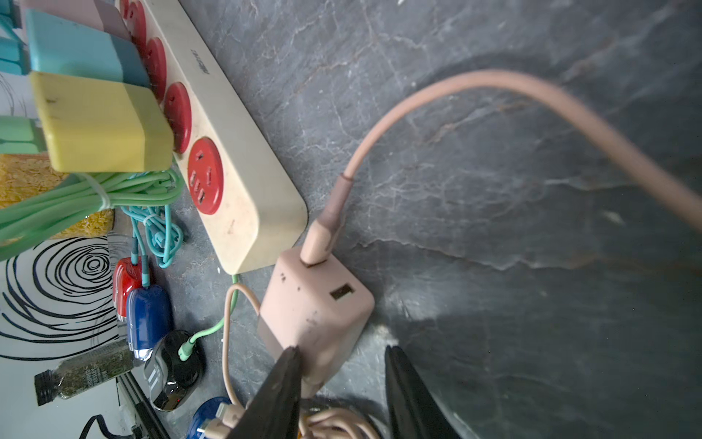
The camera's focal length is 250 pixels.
Q: If the scuffed cream power strip near column 247, row 200 were spun around to face directly toward the yellow charger near column 108, row 131, which side of the picture would it be facing, right or left?
A: Left.
Q: If the image were mirrored left-to-right, which side would the pink charger near column 96, row 14 be on relative to the scuffed cream power strip near column 247, row 200, left or right?
A: Right.
Q: If you stood in front of the camera, facing it, which way, right or left, would you turn your head to look straight at the yellow charger near column 108, row 131?
A: Right.
Q: Going by the picture, should the teal charger near column 71, row 49 be shifted right or left to make it more off-centre?
A: Left.
